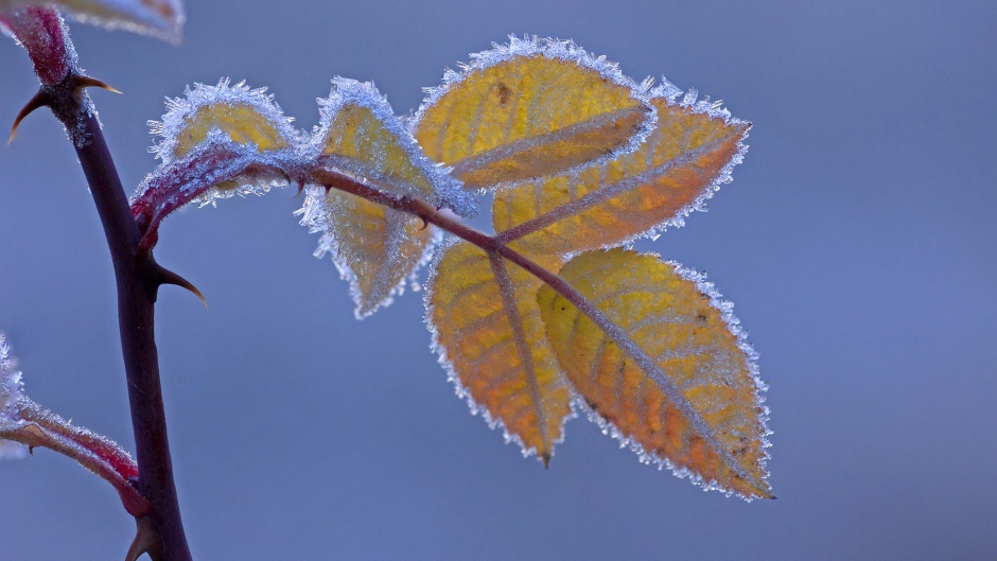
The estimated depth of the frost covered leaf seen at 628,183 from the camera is 14.8 cm.
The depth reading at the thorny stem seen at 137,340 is 13.4 cm.
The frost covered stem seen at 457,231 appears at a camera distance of 14.7 cm.
